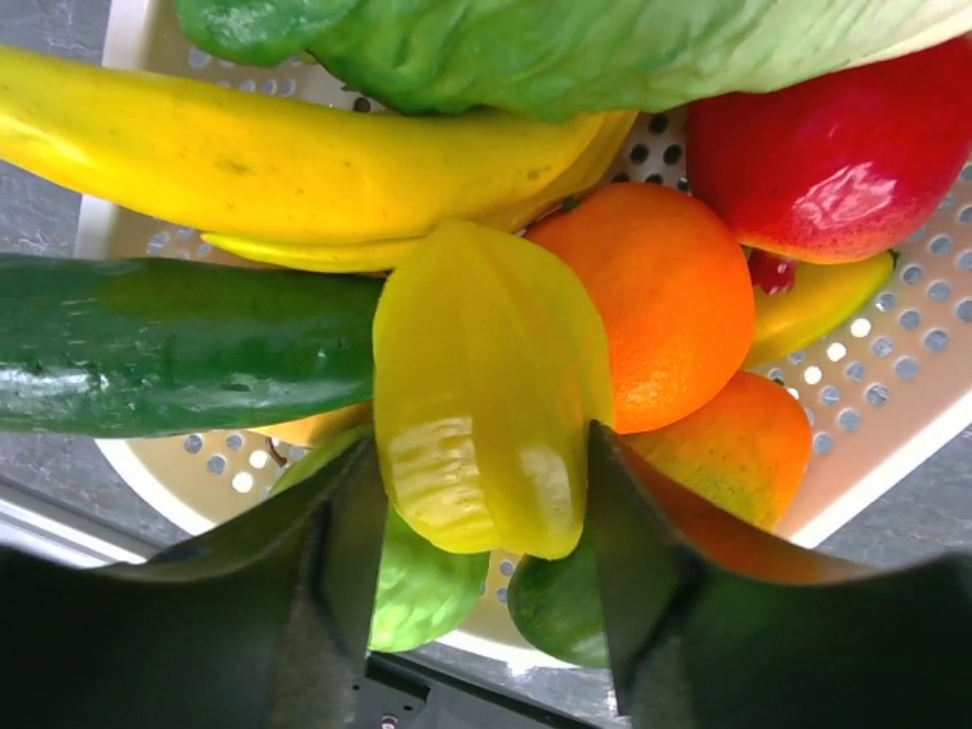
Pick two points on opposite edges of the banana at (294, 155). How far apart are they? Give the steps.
Actual size ≈ 2.6 cm
Edges: (285, 240), (301, 101)
Apparent size = √((301 - 285)² + (240 - 101)²) = 140 px
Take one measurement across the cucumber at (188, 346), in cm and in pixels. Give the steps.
Actual size ≈ 4.5 cm
Edges: (186, 431), (191, 261)
Apparent size = √((191 - 186)² + (431 - 261)²) = 170 px
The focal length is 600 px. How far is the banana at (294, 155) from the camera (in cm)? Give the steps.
Depth = focal length · actual size / apparent size = 600 · 2.6 / 140 = 11.1 cm
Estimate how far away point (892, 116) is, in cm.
14.2
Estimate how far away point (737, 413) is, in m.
0.19
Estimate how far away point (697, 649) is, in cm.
6.8
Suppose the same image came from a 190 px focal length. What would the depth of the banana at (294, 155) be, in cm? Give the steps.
Depth = focal length · actual size / apparent size = 190 · 2.6 / 140 = 3.5 cm
